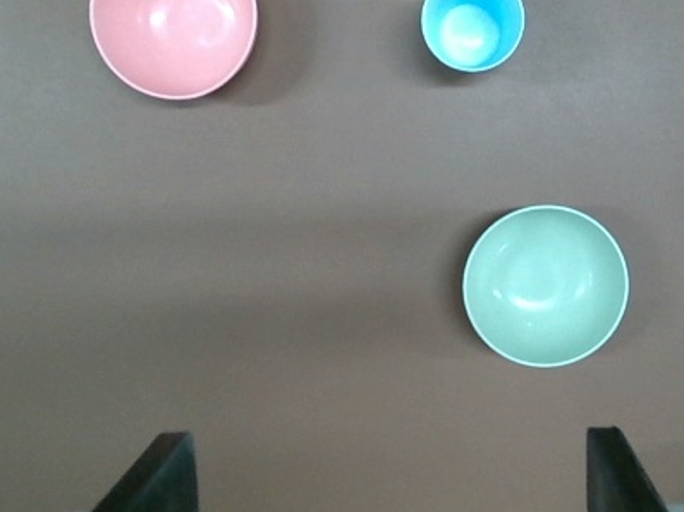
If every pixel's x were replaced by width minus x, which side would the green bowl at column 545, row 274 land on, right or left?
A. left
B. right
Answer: A. left
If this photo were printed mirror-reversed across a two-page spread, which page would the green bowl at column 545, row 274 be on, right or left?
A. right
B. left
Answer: B. left
